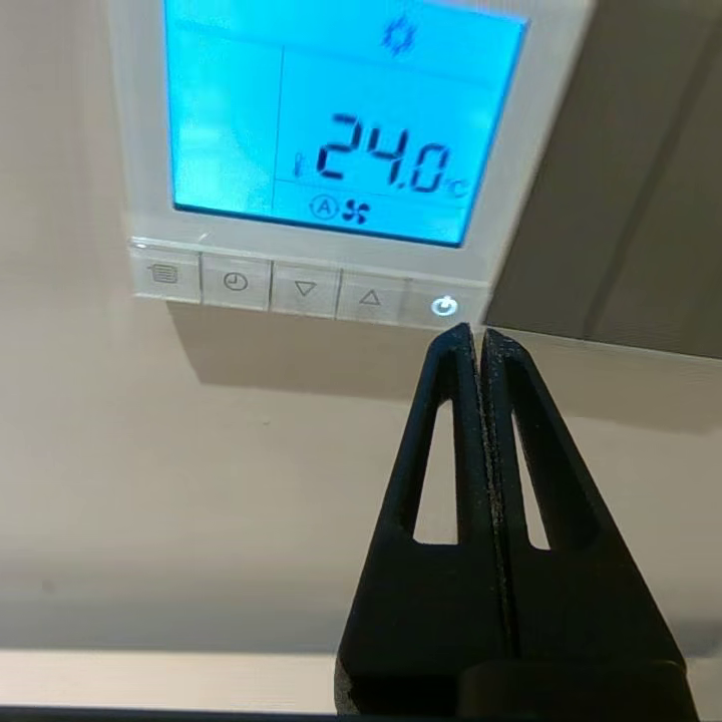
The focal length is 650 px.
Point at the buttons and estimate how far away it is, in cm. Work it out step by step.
Pixel: (306, 288)
Edge pixels: (272, 286), (337, 293)
Apparent span = √((337 − 272)² + (293 − 286)²) = 65 px
Actual span ≈ 1.6 cm
Depth = focal length × actual span / apparent span = 650 × 1.6 / 65 = 16.0 cm
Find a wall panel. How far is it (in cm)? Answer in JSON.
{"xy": [370, 147], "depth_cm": 13.5}
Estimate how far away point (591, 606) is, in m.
0.074
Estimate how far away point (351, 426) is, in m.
0.215
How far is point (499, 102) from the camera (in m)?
0.130
